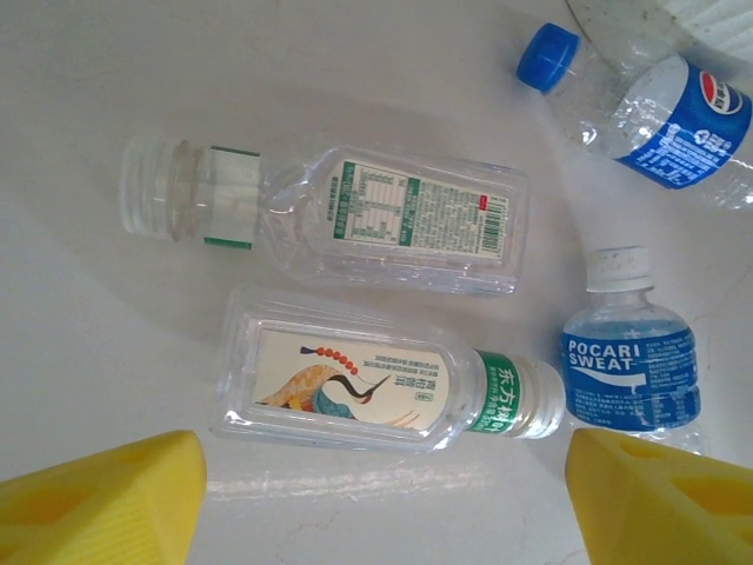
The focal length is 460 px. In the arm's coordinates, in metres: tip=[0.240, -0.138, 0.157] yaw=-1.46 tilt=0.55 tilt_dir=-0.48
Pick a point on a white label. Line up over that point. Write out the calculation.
White label: pixel (354, 212)
Where the gripper would land: (314, 379)
Gap right in the picture ≈ 0.016 m
Gap up in the picture ≈ 0.061 m
Picture right, in the arm's axes = (cos(yaw), sin(yaw)) = (cos(-1.46), sin(-1.46)) = (0.111, -0.994)
Picture up, in the arm's axes = (-sin(yaw), cos(yaw)) = (0.994, 0.111)
Move = gap right × picture right + gap up × picture up = 0.016 × (0.111, -0.994) + 0.061 × (0.994, 0.111) = (0.062, -0.009) m
New position = tip + move = (0.240, -0.138) + (0.062, -0.009) = (0.302, -0.147) m
Distance to move = √(0.062² + (-0.009)²) = 0.063 m
Lined up already (within 0.02 m)? 0.063 ≥ 0.02, so no
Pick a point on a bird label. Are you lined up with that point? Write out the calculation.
Bird label: pixel (354, 394)
Where the gripper would land: (314, 379)
Gap right in the picture ≈ 0.015 m
Gap up in the picture ≈ -0.007 m
Picture right, in the arm's axes = (cos(yaw), sin(yaw)) = (cos(-1.46), sin(-1.46)) = (0.111, -0.994)
Picture up, in the arm's axes = (-sin(yaw), cos(yaw)) = (0.994, 0.111)
Move = gap right × picture right + gap up × picture up = 0.015 × (0.111, -0.994) + (-0.007) × (0.994, 0.111) = (-0.005, -0.016) m
New position = tip + move = (0.240, -0.138) + (-0.005, -0.016) = (0.235, -0.154) m
Distance to move = √((-0.005)² + (-0.016)²) = 0.017 m
Lined up (within 0.02 m)? 0.017 < 0.02, so yes
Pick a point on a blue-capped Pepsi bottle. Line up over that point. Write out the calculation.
Blue-capped Pepsi bottle: pixel (659, 112)
Where the gripper would land: (314, 379)
Gap right in the picture ≈ 0.174 m
Gap up in the picture ≈ 0.116 m
Picture right, in the arm's axes = (cos(yaw), sin(yaw)) = (cos(-1.46), sin(-1.46)) = (0.111, -0.994)
Picture up, in the arm's axes = (-sin(yaw), cos(yaw)) = (0.994, 0.111)
Move = gap right × picture right + gap up × picture up = 0.174 × (0.111, -0.994) + 0.116 × (0.994, 0.111) = (0.135, -0.160) m
New position = tip + move = (0.240, -0.138) + (0.135, -0.160) = (0.375, -0.298) m
Distance to move = √(0.135² + (-0.160)²) = 0.209 m
Lined up already (within 0.02 m)? 0.209 ≥ 0.02, so no
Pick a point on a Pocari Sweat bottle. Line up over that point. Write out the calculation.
Pocari Sweat bottle: pixel (630, 359)
Where the gripper would land: (314, 379)
Gap right in the picture ≈ 0.152 m
Gap up in the picture ≈ -0.004 m
Picture right, in the arm's axes = (cos(yaw), sin(yaw)) = (cos(-1.46), sin(-1.46)) = (0.111, -0.994)
Picture up, in the arm's axes = (-sin(yaw), cos(yaw)) = (0.994, 0.111)
Move = gap right × picture right + gap up × picture up = 0.152 × (0.111, -0.994) + (-0.004) × (0.994, 0.111) = (0.013, -0.152) m
New position = tip + move = (0.240, -0.138) + (0.013, -0.152) = (0.253, -0.290) m
Distance to move = √(0.013² + (-0.152)²) = 0.153 m
Lined up already (within 0.02 m)? 0.153 ≥ 0.02, so no
